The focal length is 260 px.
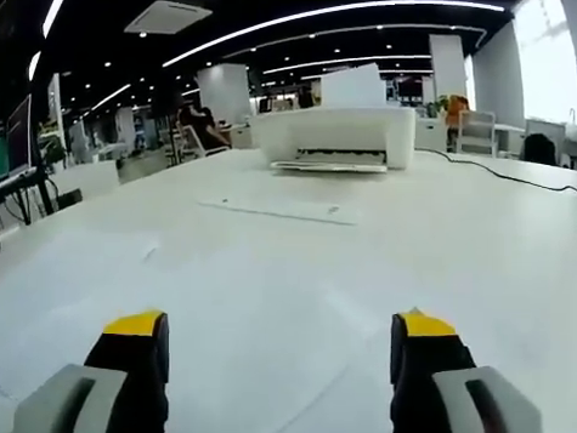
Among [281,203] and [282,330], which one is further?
[281,203]

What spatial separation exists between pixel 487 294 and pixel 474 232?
12.0 cm

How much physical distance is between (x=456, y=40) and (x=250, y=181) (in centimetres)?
584.2

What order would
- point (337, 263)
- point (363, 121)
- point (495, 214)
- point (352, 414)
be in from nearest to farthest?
point (352, 414) < point (337, 263) < point (495, 214) < point (363, 121)

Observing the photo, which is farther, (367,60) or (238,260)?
(367,60)

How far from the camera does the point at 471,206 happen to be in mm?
323

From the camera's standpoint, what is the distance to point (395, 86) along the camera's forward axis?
506.0 centimetres

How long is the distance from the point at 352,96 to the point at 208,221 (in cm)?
66.7

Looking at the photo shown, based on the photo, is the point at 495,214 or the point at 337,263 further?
the point at 495,214

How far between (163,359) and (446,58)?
19.549ft

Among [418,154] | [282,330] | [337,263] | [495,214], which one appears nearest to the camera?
[282,330]

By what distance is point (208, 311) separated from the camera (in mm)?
192

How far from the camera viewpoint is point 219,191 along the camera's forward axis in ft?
1.717

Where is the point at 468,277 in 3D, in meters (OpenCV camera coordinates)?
(0.165, 0.058, 0.188)

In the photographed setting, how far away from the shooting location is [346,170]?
1.898 ft

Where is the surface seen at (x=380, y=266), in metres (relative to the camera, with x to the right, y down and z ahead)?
(0.088, 0.048, 0.230)

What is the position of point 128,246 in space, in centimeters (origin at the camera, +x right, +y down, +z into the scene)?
(-22.3, 4.6, 30.6)

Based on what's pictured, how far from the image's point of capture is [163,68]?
4.433 m

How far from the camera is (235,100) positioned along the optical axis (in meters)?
5.261

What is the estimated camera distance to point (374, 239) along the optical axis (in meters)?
0.279

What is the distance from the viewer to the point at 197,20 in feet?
8.590

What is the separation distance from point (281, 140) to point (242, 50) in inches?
217.85

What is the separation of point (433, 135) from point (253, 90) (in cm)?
415.0
